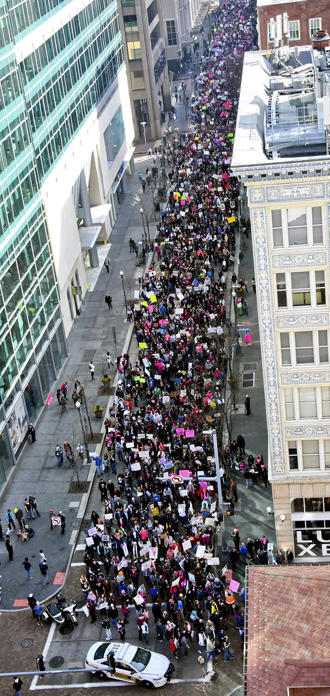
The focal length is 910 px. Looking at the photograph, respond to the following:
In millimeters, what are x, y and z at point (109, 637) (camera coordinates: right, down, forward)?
(-2395, 12392, 39188)

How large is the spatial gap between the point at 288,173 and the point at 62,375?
101 ft

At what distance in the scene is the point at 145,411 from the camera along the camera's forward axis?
52938 mm

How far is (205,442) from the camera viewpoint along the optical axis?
48594 mm

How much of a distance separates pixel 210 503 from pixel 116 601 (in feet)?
22.8

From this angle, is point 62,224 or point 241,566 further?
point 62,224

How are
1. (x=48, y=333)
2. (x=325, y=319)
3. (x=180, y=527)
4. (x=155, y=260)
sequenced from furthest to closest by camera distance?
1. (x=155, y=260)
2. (x=48, y=333)
3. (x=180, y=527)
4. (x=325, y=319)

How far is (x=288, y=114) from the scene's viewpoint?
131 ft

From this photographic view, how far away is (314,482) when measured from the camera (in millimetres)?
40906

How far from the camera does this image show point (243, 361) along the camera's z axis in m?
59.5

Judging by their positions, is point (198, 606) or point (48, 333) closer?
point (198, 606)

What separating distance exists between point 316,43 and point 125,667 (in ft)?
106

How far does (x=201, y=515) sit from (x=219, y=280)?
2701 cm

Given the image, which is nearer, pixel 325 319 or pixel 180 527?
pixel 325 319

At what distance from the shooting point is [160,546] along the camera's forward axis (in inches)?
1671

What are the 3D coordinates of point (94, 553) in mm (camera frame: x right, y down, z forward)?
(-3415, 9909, 44156)

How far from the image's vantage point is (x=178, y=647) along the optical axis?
37.9 meters

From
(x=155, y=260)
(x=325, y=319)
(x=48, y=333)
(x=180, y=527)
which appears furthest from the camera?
(x=155, y=260)

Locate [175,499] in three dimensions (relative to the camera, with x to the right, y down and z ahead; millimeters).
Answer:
(527, 7630, 46219)

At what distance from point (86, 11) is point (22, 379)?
3737cm

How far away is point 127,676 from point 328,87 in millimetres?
25255

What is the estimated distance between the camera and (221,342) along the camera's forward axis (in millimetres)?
57312

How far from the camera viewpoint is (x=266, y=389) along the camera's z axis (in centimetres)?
3919
